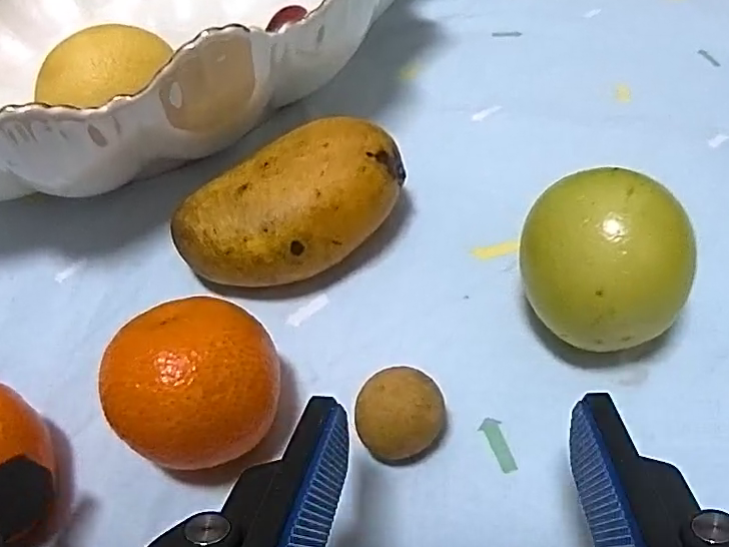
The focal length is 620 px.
In the camera's view, which way would the mango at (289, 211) need to slide to line up with the green apple: left or right? -> right
With x growing to the right, is centre_x minus the green apple's x greater than zero? -> no
